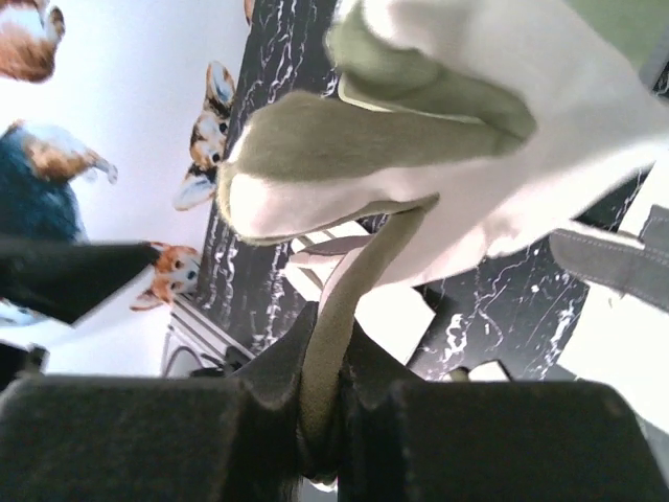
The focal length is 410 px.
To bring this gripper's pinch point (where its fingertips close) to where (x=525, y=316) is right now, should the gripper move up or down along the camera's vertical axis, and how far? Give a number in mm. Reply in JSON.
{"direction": "down", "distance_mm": 42}

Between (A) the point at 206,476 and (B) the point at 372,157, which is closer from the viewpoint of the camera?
(A) the point at 206,476

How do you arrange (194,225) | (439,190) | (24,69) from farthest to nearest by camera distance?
(194,225) > (24,69) > (439,190)

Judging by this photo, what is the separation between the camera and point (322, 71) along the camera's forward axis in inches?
24.04

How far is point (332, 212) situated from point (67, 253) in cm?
16.6

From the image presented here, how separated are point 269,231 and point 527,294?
368mm

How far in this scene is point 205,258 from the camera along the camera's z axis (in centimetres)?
80.0

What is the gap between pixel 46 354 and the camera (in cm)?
23.3

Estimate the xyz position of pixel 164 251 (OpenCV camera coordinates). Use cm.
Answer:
(-34.3, -0.8, 82.1)

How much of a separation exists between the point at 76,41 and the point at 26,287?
0.57 meters

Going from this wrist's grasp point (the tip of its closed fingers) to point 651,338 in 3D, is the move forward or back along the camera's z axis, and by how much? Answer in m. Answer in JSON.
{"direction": "forward", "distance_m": 0.183}

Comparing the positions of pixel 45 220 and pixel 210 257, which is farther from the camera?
pixel 210 257

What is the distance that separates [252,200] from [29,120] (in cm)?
68.3

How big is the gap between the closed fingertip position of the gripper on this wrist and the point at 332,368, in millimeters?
63

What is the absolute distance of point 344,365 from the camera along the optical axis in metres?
0.09

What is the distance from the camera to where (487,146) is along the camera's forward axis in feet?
0.42

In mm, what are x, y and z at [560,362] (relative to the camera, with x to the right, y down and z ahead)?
(211, 100, 381)

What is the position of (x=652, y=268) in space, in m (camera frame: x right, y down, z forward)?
(0.261, 0.010, 0.333)

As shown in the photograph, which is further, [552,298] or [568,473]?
[552,298]

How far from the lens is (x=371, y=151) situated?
10.7cm

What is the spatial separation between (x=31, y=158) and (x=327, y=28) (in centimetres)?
48.8

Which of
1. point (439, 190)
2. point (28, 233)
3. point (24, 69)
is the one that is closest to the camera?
point (439, 190)

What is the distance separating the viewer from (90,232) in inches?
27.83

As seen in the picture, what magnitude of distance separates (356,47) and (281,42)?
0.65 meters

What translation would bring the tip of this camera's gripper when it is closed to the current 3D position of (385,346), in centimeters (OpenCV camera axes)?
(6.3, 9.1, 34.7)

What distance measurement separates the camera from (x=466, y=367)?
1.466 feet

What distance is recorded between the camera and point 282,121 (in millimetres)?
103
